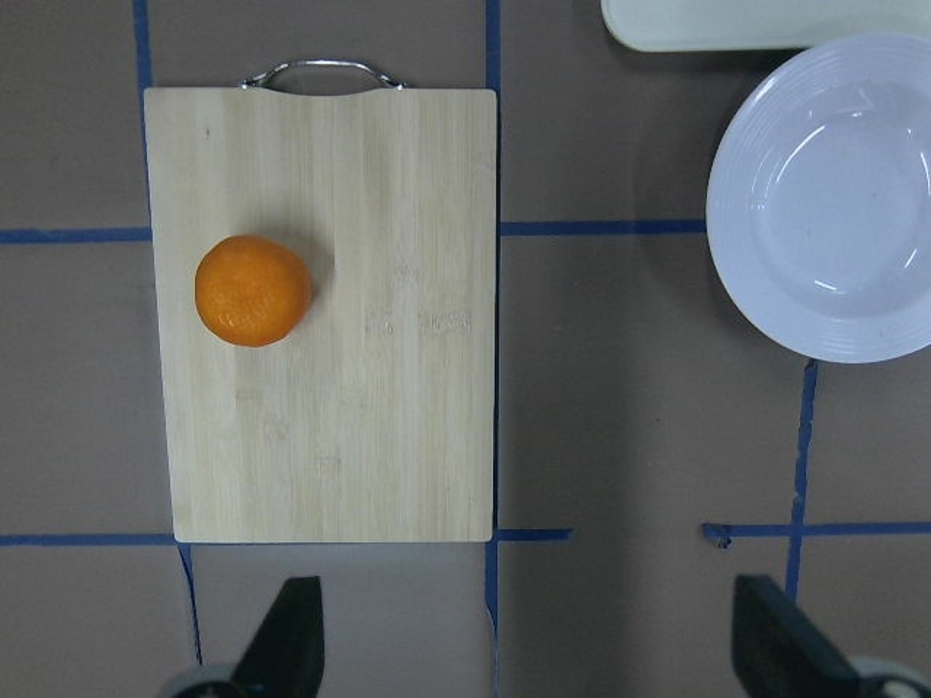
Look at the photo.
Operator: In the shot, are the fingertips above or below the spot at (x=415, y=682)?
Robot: Above
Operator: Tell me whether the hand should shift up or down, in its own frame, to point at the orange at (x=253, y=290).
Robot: Up
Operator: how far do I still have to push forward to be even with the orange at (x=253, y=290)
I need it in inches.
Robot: Approx. 10.4 in
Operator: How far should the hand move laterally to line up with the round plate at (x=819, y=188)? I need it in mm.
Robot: 236 mm right
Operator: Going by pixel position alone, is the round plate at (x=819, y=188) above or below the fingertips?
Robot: Above
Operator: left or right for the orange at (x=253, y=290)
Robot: Left
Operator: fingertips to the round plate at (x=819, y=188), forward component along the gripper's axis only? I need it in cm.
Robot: Approx. 34.2 cm
